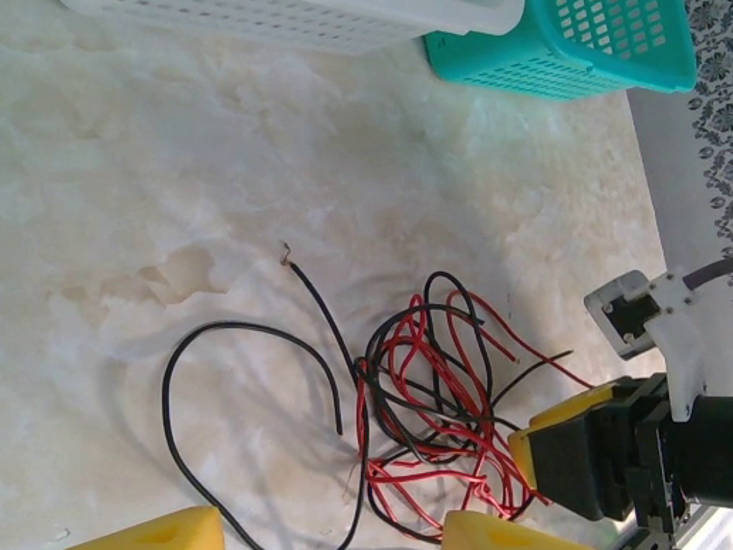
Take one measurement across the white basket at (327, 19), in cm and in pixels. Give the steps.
True size ≈ 19.8 cm
Edges: (142, 20), (517, 20)
Apparent size = 517 - 142 = 375 px
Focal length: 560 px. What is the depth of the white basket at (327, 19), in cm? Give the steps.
Distance = focal length * true size / apparent size = 560 * 19.8 / 375 = 29.6 cm
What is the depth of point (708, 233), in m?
0.66
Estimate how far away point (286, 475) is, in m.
0.30
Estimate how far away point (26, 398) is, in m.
0.23
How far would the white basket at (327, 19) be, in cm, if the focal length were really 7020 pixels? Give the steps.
Distance = focal length * true size / apparent size = 7020 * 19.8 / 375 = 370.7 cm
